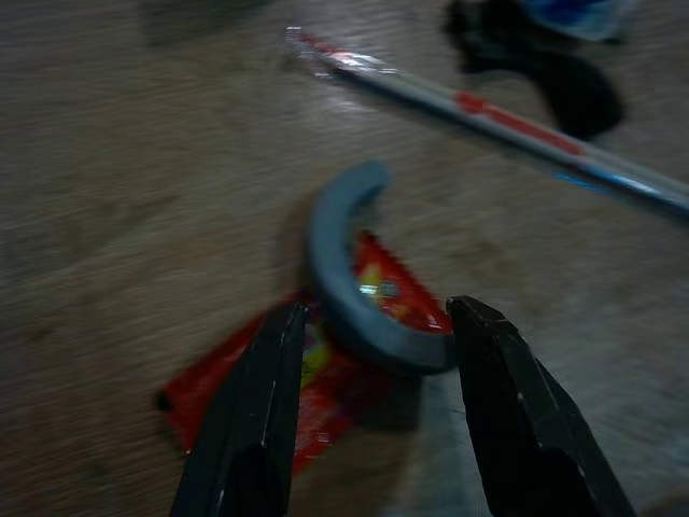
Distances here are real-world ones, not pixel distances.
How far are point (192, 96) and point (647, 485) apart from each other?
0.17 metres

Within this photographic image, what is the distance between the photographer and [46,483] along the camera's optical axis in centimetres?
9.7

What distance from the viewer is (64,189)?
0.396 feet

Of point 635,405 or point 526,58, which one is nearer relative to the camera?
point 635,405

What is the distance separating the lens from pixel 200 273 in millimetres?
118

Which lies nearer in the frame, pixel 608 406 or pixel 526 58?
pixel 608 406

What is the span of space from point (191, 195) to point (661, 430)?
14.4 cm

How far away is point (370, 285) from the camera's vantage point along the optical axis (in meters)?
0.12

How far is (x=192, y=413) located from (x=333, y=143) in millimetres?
85

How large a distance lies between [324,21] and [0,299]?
0.13 meters

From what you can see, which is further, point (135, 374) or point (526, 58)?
point (526, 58)

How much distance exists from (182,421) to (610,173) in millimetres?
150

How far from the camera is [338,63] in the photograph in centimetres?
14.9

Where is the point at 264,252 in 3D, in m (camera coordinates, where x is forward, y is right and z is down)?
(0.122, -0.023, -0.001)

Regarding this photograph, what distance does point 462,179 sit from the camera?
14.0 centimetres

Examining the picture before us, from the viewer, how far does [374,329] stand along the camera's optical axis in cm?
10.3

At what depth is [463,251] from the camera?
13.1 centimetres

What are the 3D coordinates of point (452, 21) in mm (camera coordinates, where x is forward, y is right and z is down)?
(163, 38, -87)

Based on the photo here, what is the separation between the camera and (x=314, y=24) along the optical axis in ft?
0.50

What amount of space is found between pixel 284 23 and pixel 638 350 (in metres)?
0.15

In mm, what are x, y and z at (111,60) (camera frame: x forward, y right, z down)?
(137, -75, -61)
